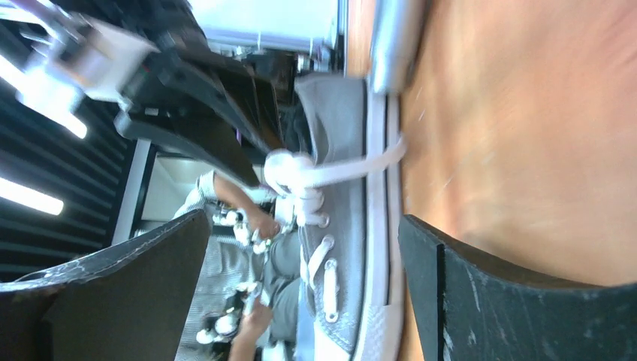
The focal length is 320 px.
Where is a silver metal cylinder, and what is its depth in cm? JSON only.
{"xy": [399, 20], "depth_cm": 20.1}
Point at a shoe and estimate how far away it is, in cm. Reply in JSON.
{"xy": [354, 301], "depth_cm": 20.3}
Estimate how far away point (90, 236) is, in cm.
360.2
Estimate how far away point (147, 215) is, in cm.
428.0
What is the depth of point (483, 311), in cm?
7.2
